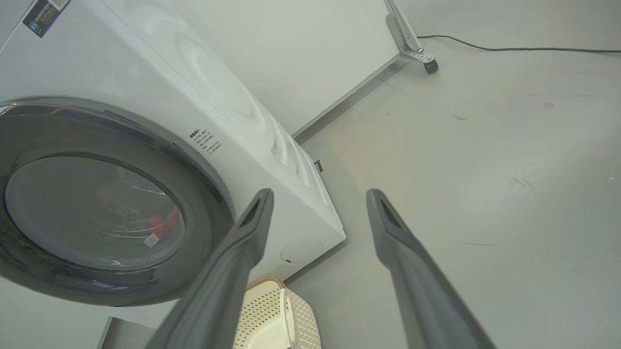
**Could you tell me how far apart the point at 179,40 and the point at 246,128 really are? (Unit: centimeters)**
19.3 centimeters

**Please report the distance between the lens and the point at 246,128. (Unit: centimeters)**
45.8 centimeters

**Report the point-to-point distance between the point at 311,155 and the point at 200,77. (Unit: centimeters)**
62.2 centimeters

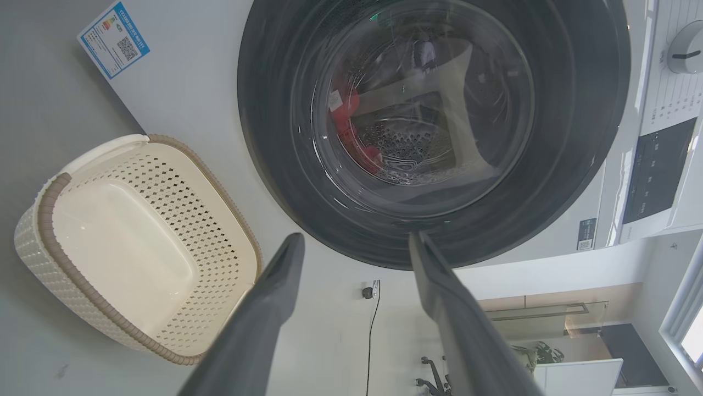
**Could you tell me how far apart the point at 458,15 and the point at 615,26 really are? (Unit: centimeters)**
14.6 centimeters

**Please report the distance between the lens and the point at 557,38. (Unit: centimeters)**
25.9 centimeters

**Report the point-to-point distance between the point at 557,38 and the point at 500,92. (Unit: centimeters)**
7.5 centimeters

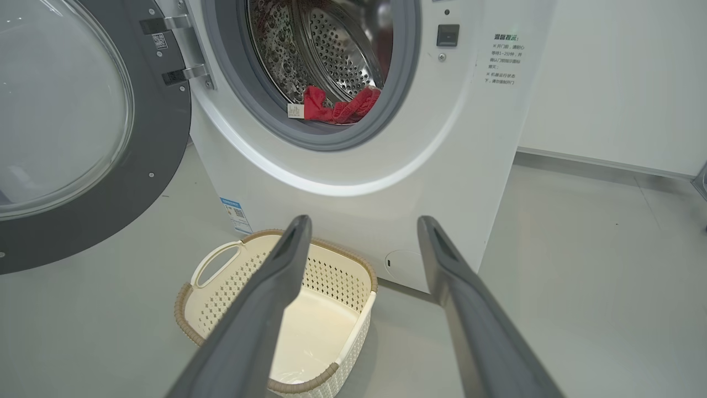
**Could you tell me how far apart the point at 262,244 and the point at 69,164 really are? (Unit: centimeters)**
28.5 centimeters

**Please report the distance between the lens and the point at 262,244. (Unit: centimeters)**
50.7 centimeters

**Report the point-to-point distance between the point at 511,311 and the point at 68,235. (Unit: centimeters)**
69.4 centimeters

